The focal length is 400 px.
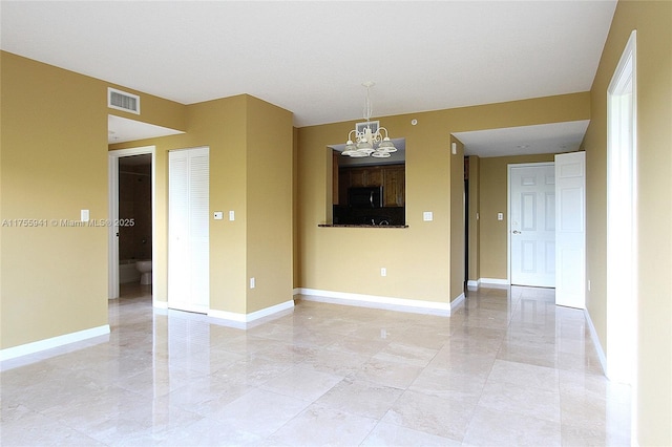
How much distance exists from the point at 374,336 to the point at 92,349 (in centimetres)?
262

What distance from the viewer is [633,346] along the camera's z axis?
2117mm

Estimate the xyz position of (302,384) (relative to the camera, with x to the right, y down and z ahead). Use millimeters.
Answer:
(-238, 1160, 2869)

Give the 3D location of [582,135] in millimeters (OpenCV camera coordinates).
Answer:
(3255, -1159, 5270)

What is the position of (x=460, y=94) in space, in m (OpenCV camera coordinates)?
(1.40, -1.45, 4.48)

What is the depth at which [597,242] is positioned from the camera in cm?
365

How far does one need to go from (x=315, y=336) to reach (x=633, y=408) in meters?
2.64

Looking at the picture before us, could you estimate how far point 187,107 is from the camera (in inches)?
195

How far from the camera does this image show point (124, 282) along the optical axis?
23.5 feet

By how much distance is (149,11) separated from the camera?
2.69 meters

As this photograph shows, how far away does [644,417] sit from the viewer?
1.90m

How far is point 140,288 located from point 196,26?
5109mm

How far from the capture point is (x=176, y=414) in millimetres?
2412

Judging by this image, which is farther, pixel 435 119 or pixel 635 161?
pixel 435 119

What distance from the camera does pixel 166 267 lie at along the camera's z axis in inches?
209

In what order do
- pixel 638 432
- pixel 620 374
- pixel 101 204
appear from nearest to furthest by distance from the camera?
pixel 638 432, pixel 620 374, pixel 101 204

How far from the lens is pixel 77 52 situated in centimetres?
338

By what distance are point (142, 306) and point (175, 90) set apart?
2881 mm

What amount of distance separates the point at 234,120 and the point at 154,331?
248cm

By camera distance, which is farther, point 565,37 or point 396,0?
point 565,37

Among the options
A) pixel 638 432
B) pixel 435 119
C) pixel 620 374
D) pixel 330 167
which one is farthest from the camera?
pixel 330 167

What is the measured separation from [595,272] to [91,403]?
4.30 metres

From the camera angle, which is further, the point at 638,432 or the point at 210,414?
the point at 210,414
